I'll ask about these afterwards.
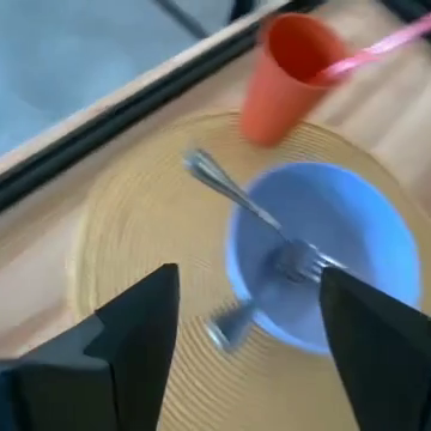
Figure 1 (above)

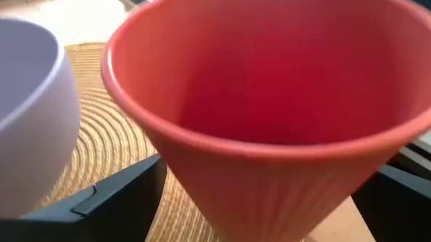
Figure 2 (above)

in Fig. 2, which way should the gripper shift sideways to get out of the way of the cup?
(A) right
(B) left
(A) right

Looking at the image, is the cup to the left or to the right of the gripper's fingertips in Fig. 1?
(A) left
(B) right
(B) right

